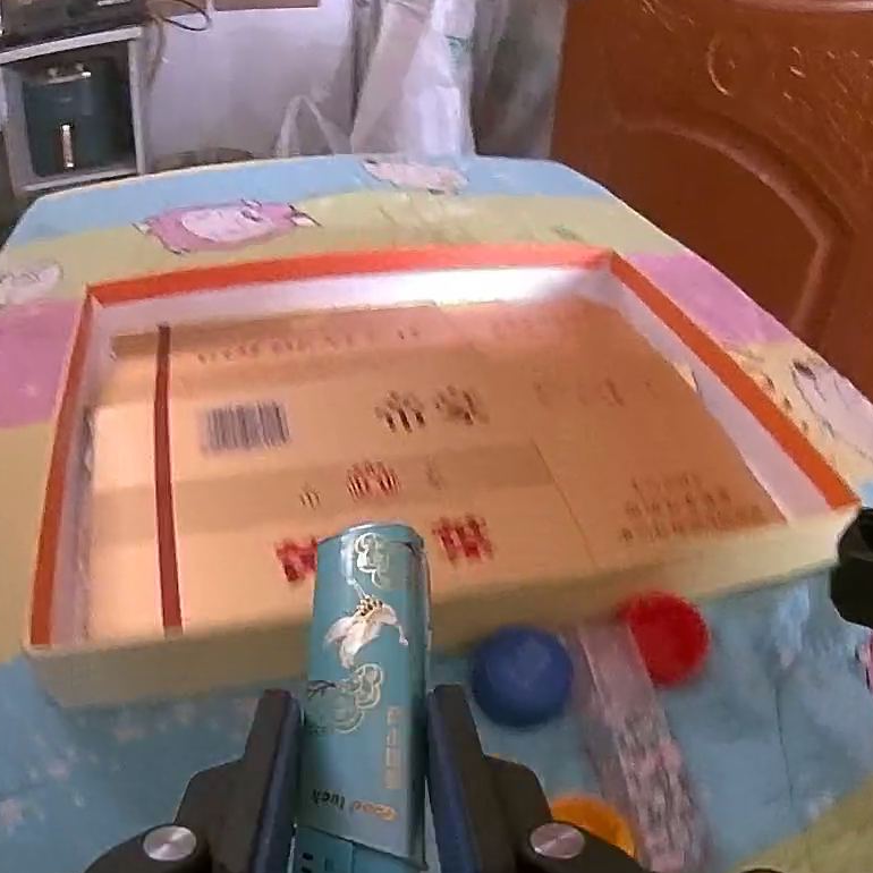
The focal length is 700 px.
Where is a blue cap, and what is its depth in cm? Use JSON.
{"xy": [519, 666], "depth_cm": 19.7}
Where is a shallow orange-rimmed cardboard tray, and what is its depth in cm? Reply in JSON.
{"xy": [526, 405], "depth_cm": 29.7}
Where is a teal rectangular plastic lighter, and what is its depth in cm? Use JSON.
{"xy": [356, 859], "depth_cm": 10.1}
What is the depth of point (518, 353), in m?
0.326
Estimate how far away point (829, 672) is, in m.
0.208
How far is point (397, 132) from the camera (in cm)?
134.4
